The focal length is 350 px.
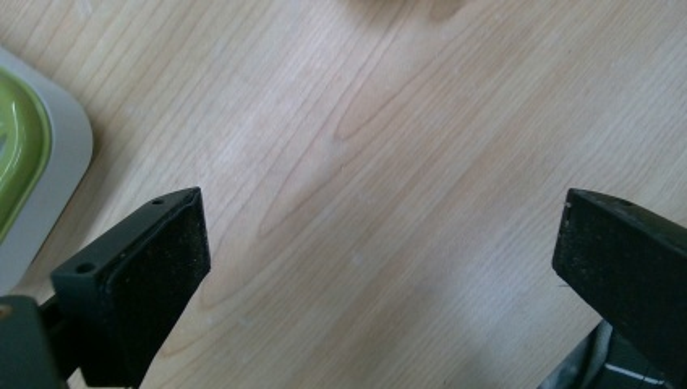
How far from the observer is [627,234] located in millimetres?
70

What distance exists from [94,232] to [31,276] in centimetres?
3.5

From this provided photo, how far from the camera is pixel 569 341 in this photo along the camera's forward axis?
139 millimetres

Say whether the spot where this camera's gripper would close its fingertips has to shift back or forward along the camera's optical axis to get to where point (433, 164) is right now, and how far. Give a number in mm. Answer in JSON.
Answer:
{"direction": "forward", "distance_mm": 25}

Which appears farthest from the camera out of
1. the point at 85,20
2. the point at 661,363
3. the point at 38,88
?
the point at 85,20

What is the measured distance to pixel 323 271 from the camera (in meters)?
0.143

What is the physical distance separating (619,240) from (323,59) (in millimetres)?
111

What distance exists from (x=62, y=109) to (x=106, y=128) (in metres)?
0.024

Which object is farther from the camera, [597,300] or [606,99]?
[606,99]

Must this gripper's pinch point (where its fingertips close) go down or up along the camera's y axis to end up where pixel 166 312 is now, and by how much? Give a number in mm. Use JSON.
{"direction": "down", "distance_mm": 22}

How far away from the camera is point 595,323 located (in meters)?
0.137

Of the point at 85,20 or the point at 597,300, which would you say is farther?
the point at 85,20

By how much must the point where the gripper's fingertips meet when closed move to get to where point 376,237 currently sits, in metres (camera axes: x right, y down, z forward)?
(0.003, 0.015, 0.029)

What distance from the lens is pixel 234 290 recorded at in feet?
0.478

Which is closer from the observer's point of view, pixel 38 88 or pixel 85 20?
pixel 38 88

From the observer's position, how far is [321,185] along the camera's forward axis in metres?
0.140

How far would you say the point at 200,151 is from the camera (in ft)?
0.466

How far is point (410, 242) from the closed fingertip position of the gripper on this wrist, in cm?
3.7

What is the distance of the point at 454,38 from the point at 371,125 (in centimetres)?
4.5

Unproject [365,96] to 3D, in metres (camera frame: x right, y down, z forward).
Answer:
(0.008, -0.038, 0.137)

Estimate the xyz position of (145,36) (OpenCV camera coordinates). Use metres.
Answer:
(-0.080, -0.064, 0.140)

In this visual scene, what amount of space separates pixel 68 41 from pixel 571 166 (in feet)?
0.676

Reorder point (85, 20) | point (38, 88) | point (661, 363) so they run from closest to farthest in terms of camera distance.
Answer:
1. point (661, 363)
2. point (38, 88)
3. point (85, 20)

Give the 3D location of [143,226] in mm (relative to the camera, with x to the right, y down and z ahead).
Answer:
(-40, 6, 70)

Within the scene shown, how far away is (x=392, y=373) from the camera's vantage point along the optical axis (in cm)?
14.4

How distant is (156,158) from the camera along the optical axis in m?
0.143

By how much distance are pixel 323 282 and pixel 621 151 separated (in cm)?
12.5
